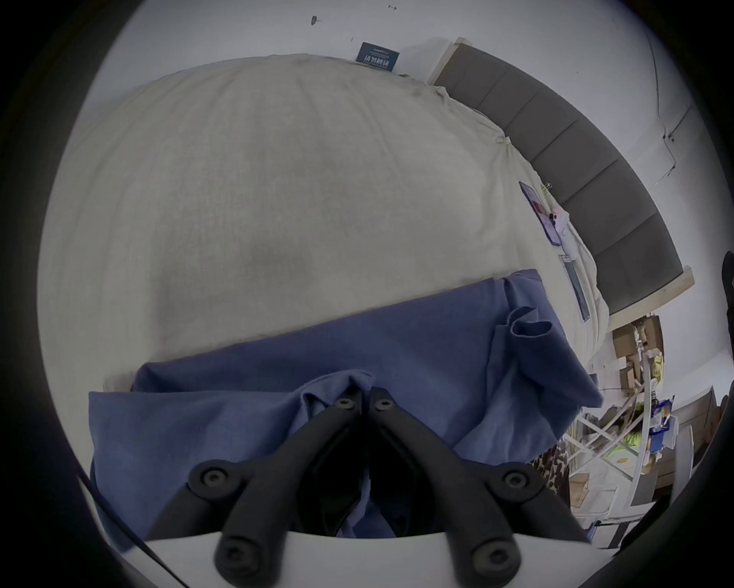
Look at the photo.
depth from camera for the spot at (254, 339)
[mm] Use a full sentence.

The estimated depth of the spot at (254, 339) from the camera is 115 millimeters.

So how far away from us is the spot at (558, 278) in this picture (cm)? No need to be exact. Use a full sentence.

In camera coordinates, the spot at (558, 278) has a depth of 30 centimeters.

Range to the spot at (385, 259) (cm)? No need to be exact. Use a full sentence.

The spot at (385, 259) is at a depth of 17 centimeters.

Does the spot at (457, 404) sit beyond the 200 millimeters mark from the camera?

No

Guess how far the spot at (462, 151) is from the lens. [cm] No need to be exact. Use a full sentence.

The spot at (462, 151) appears at a camera distance of 32 centimeters.

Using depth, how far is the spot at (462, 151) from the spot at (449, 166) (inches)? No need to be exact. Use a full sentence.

As the crow flies, the spot at (462, 151) to the spot at (449, 166) is 4 inches.

